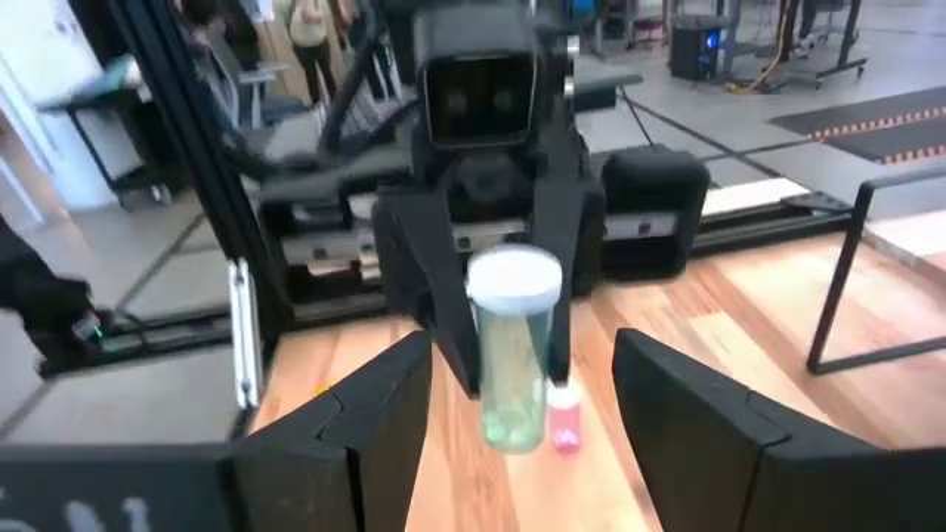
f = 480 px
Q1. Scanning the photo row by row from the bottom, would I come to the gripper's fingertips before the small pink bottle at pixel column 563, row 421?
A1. No.

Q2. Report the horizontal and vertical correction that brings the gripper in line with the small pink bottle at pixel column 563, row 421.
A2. Right 2.2 inches; down 7.6 inches.

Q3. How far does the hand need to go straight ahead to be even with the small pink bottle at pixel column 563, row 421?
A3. 8.6 inches.

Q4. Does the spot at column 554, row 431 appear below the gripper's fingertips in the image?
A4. Yes.

